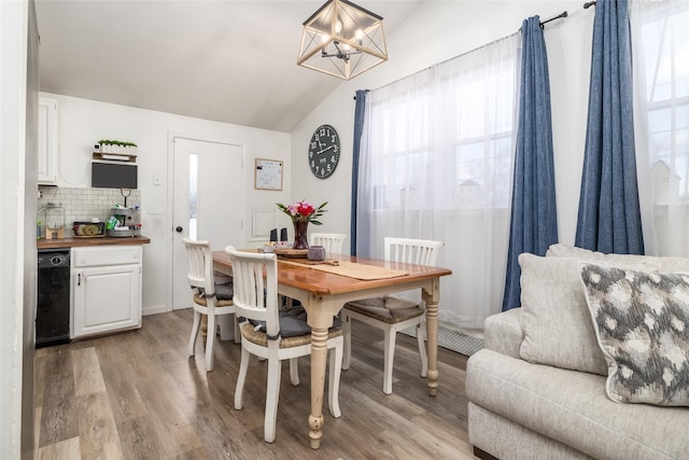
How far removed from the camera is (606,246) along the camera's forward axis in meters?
2.04

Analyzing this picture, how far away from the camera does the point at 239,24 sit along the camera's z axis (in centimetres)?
309

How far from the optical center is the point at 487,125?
2734 millimetres

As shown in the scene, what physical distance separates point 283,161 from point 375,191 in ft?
6.04

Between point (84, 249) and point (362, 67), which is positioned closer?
point (84, 249)

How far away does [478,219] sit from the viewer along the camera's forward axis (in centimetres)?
285

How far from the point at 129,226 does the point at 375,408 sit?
10.3 feet

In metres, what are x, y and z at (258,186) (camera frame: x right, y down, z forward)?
(-1.16, -0.58, 4.72)

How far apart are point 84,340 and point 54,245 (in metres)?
0.87

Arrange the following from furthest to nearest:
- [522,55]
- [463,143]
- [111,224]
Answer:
[111,224]
[463,143]
[522,55]

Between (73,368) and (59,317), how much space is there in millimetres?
706

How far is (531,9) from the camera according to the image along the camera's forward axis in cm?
251

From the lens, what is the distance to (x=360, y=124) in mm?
3803

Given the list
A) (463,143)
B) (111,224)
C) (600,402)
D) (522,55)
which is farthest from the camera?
(111,224)

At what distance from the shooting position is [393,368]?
248 cm

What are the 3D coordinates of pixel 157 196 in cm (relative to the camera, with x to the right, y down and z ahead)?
(-210, -38, 393)

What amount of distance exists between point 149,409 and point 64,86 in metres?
3.17

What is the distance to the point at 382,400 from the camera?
2045mm

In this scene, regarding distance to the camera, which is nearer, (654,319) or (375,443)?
(654,319)

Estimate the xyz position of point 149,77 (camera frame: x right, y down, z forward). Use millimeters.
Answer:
(-1920, -1502, 3428)

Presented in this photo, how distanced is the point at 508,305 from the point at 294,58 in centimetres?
309

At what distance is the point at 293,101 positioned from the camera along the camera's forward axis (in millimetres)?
4336

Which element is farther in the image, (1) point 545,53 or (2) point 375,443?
(1) point 545,53
